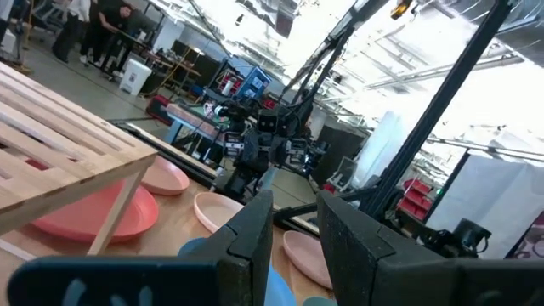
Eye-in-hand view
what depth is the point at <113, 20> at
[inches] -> About 193.3 in.
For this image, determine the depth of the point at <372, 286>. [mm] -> Roughly 62 mm.
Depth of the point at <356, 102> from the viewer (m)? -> I'd say 5.405 m.
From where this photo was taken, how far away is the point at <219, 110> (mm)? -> Estimated at 1835 mm.
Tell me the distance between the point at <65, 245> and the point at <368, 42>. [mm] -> They're about 4921 mm apart.
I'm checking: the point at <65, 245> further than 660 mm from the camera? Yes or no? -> no
